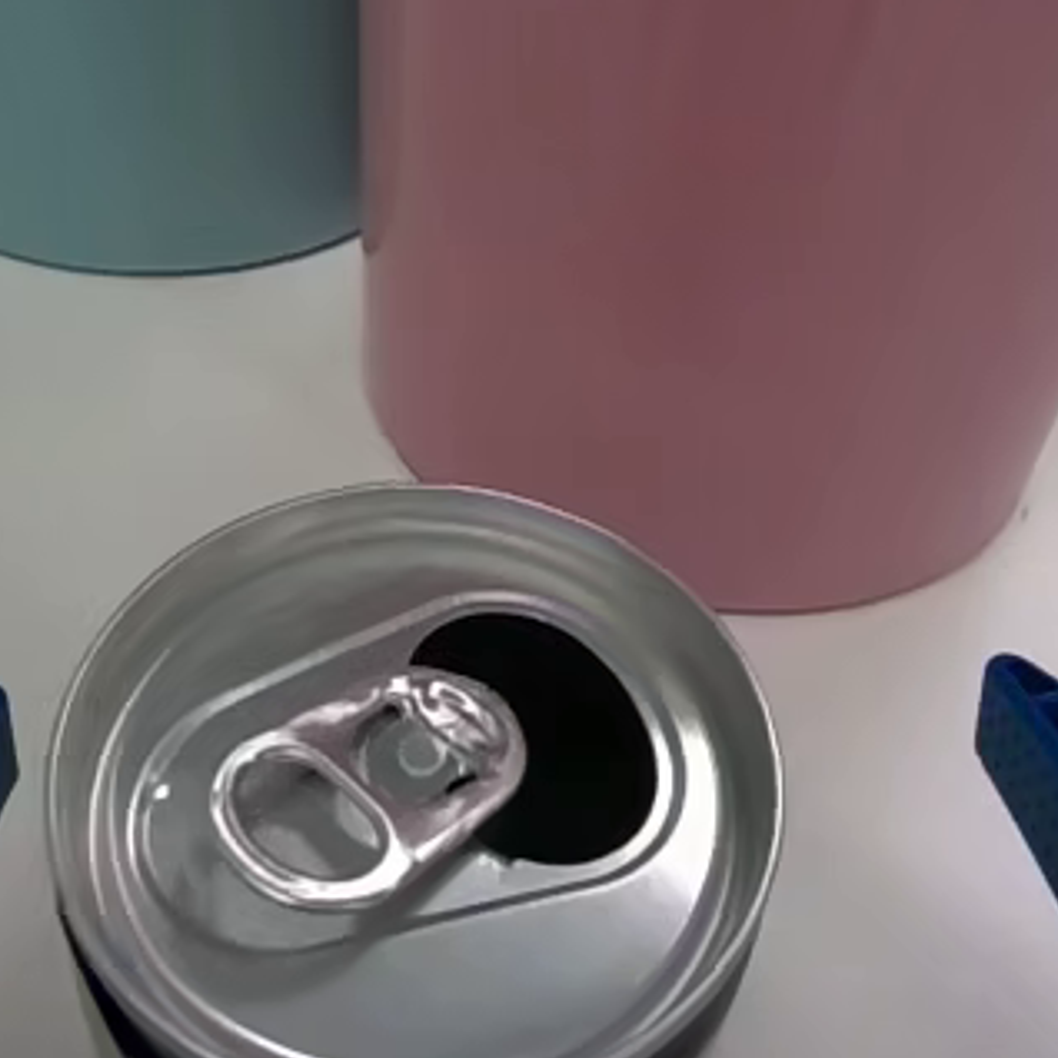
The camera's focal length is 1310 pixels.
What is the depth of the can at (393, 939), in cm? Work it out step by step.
True size ≈ 4.4 cm
Edges: (68, 939), (753, 939)
Size in the image = 753 - 68 = 685 px
Depth = focal length * true size / size in the image = 1310 * 4.4 / 685 = 8.4 cm
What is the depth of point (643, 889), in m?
0.088
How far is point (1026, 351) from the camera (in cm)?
21.3
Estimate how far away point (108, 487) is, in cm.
25.6
